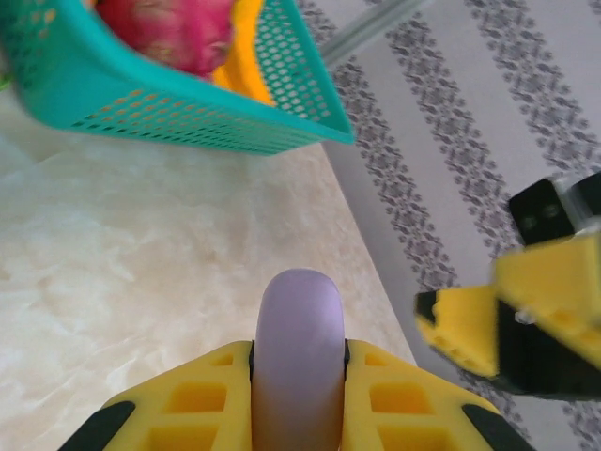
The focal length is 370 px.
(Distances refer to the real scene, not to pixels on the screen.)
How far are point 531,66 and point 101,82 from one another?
0.643 metres

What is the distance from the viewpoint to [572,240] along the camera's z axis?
0.486ft

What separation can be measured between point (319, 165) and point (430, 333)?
16.92 inches

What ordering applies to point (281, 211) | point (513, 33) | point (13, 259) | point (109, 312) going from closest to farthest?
point (13, 259), point (109, 312), point (281, 211), point (513, 33)

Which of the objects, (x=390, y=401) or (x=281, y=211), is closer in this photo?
(x=390, y=401)

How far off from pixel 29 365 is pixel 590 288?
0.811ft

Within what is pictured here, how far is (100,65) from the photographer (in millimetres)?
170

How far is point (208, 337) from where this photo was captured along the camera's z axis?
0.276 meters

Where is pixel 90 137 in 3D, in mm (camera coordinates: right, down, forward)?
(-144, -64, 259)

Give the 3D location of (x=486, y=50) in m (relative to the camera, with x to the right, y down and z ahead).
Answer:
(0.319, -0.295, 0.606)

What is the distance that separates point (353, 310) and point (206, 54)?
0.362 metres

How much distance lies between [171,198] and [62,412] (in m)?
0.168

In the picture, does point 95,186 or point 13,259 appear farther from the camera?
point 95,186

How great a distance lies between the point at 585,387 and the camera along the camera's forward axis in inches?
7.33

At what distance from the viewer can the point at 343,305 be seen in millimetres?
482

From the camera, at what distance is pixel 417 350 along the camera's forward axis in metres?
0.702

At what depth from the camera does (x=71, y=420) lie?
182mm

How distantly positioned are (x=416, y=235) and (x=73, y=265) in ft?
1.940

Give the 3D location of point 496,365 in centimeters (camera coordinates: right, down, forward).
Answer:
(12.1, 8.2, 21.8)

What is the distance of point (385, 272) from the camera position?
0.718m

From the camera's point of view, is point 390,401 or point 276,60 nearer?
point 390,401

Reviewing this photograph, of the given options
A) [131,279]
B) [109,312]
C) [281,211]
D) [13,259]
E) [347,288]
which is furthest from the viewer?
[347,288]

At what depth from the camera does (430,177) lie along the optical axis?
666mm
